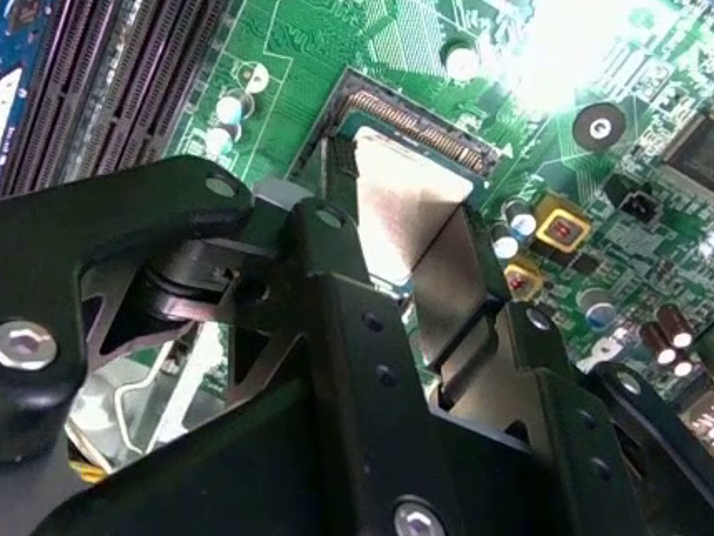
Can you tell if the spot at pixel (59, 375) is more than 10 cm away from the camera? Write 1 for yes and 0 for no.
0
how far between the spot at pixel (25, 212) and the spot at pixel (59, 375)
2.8 cm
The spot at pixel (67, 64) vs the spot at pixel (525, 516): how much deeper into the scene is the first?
6.0 cm
